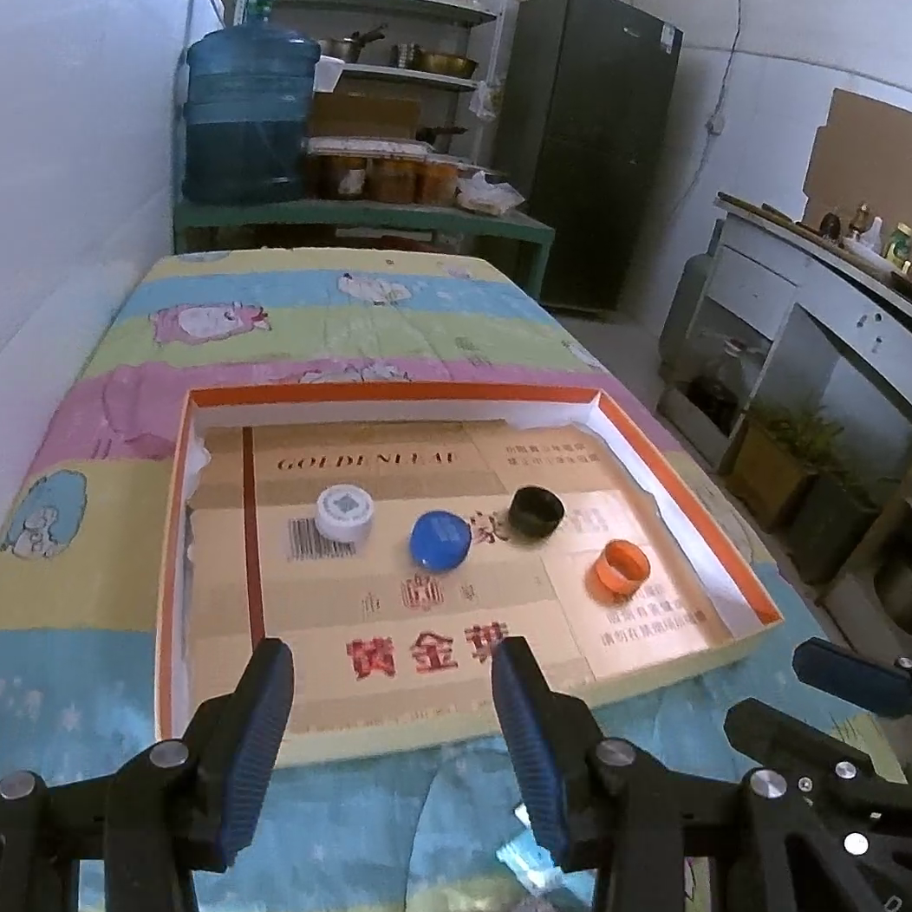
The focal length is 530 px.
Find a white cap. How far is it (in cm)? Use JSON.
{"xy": [342, 507], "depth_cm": 26.5}
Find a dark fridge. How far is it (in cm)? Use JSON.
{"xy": [568, 140], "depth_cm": 162.1}
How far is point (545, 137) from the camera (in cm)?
160.4
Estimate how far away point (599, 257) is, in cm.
203.2
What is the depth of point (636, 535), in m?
0.305
